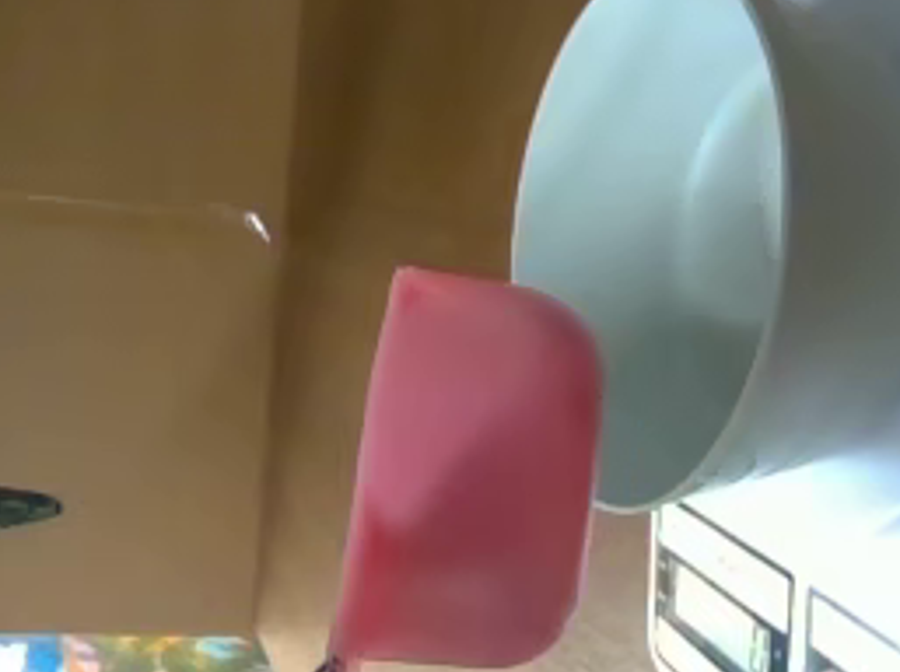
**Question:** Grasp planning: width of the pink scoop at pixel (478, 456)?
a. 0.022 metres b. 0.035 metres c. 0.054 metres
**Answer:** a. 0.022 metres

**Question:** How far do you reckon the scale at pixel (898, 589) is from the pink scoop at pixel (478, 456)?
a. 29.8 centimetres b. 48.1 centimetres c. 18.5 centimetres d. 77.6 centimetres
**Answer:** c. 18.5 centimetres

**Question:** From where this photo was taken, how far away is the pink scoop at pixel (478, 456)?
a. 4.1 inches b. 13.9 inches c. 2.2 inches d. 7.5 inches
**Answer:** a. 4.1 inches

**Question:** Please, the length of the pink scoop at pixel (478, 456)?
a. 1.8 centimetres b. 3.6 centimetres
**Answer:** b. 3.6 centimetres

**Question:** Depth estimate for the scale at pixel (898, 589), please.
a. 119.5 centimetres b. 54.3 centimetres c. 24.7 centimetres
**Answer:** c. 24.7 centimetres

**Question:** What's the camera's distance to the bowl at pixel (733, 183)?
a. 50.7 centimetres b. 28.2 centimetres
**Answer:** b. 28.2 centimetres

